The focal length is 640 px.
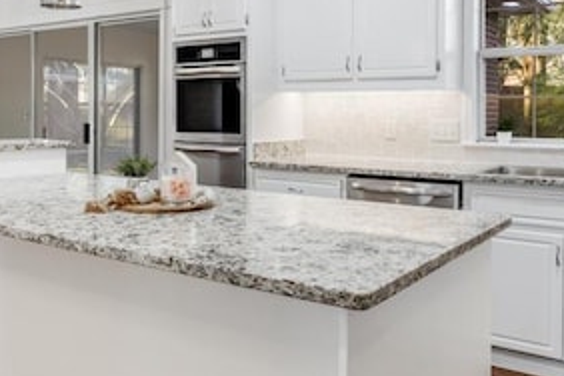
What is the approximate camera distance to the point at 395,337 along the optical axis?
1504mm

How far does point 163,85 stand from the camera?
5142mm

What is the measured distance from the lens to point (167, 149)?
17.1 ft

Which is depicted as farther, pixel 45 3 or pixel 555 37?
pixel 555 37

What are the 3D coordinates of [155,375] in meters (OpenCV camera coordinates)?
(-0.36, 0.52, 1.90)

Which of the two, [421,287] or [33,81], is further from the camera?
[33,81]

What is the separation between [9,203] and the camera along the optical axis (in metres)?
2.10

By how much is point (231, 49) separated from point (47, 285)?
6.86 ft

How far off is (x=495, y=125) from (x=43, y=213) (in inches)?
107

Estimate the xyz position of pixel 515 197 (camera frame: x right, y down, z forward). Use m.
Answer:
(1.10, 0.03, 3.10)

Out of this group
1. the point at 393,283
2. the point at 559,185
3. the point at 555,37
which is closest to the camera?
the point at 393,283

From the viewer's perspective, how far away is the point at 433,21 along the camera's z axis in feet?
11.0

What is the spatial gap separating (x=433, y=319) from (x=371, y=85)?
2156 mm

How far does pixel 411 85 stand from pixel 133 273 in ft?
6.88

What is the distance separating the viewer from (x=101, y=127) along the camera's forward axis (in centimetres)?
569

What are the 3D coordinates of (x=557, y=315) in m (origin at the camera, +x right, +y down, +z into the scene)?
(1.26, 0.57, 3.07)

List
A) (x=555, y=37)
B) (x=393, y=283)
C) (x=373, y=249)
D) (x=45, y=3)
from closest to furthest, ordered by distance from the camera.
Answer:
1. (x=393, y=283)
2. (x=373, y=249)
3. (x=45, y=3)
4. (x=555, y=37)

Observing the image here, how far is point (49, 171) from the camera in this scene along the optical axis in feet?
9.77

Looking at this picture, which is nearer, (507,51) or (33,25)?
(507,51)

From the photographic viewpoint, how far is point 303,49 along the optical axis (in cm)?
378

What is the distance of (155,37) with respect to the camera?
5234 millimetres

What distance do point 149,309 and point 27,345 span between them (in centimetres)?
67

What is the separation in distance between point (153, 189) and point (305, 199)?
1.74 ft
